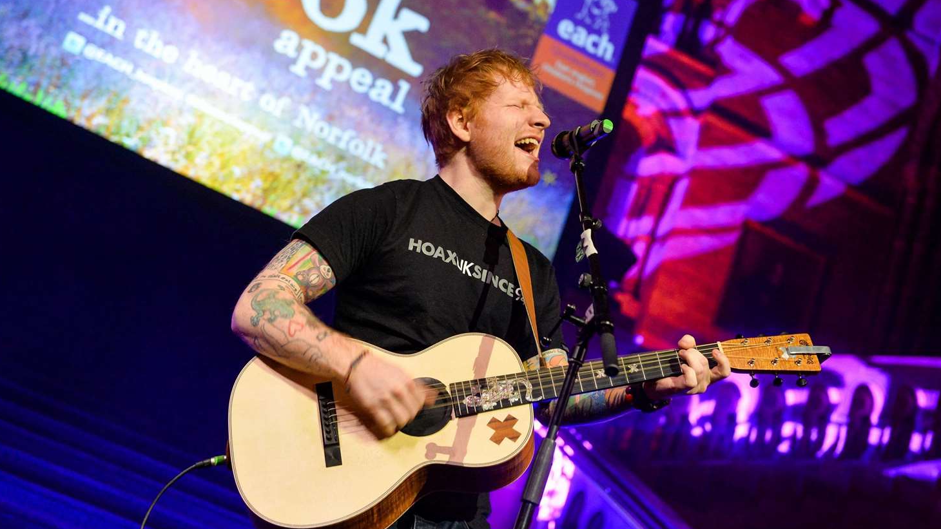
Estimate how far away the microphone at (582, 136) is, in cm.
242.0
